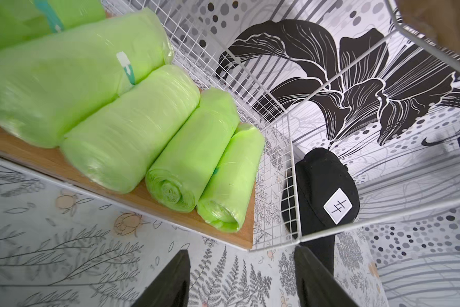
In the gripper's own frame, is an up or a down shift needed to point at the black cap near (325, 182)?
down

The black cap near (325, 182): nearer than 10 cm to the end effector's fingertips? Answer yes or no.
no

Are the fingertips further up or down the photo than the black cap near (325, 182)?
down

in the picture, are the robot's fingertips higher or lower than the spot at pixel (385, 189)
lower

